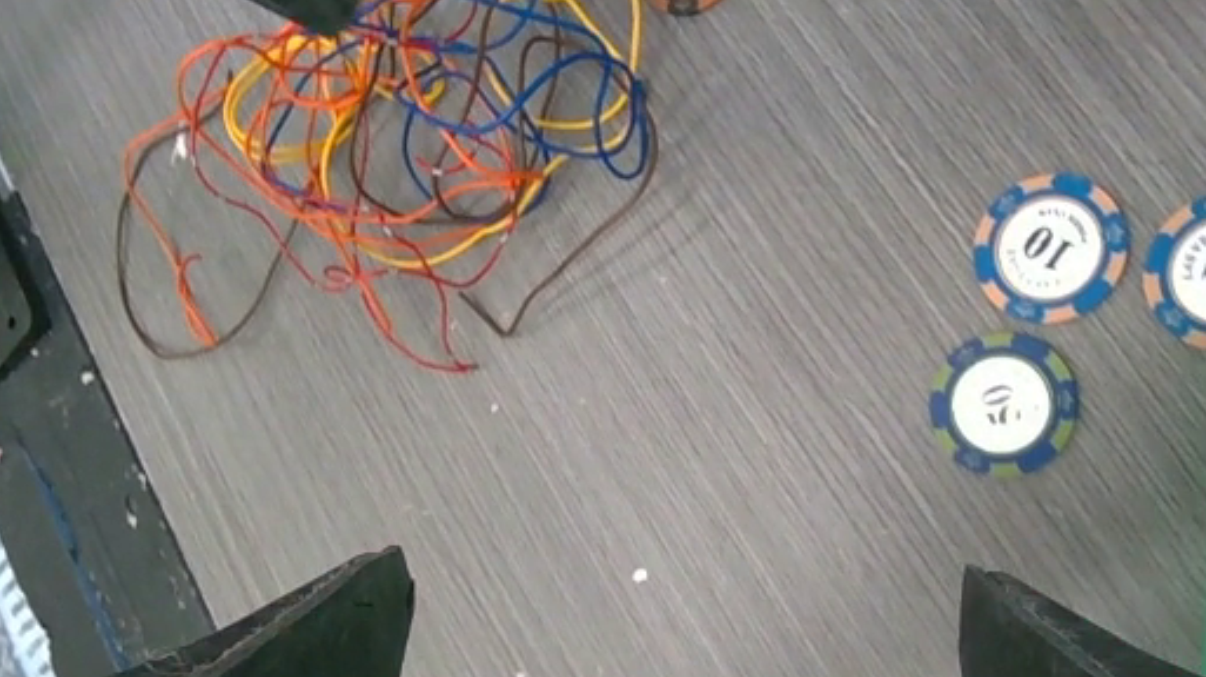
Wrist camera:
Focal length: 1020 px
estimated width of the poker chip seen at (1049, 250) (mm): 39
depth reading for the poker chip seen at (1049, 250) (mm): 274
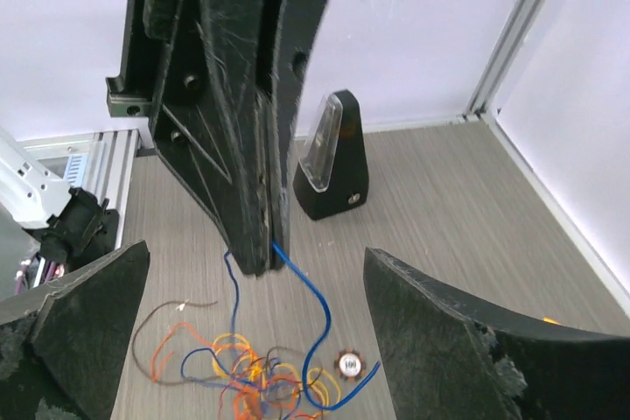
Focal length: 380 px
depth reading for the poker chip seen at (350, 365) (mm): 481
